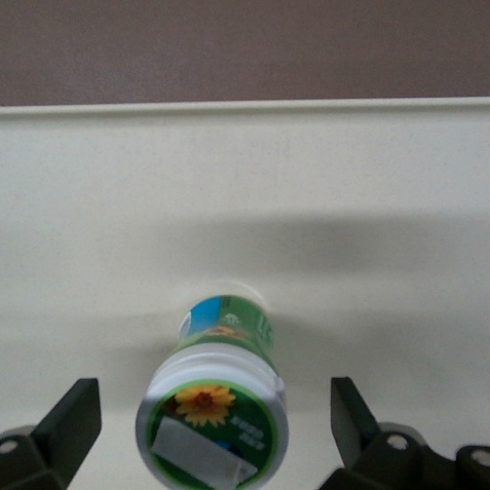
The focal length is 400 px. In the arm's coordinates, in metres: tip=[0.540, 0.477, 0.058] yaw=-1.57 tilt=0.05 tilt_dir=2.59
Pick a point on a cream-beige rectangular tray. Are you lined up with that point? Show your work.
Cream-beige rectangular tray: pixel (62, 203)
Spot straight below the gripper: (217, 381)
Gap right in the picture: about -0.086 m
Gap up in the picture: about 0.066 m
Picture right, in the arm's axes = (cos(yaw), sin(yaw)) = (cos(-1.57), sin(-1.57)) = (0.001, -1.000)
Picture up, in the arm's axes = (-sin(yaw), cos(yaw)) = (1.000, 0.001)
Move = gap right * picture right + gap up * picture up = -0.086 * (0.001, -1.000) + 0.066 * (1.000, 0.001) = (0.066, 0.086) m
New position = tip + move = (0.540, 0.477) + (0.066, 0.086) = (0.606, 0.563) m
Distance to move = sqrt(0.066^2 + 0.086^2) = 0.108 m
Lined up (within 0.02 m)? 0.108 >= 0.02, so no
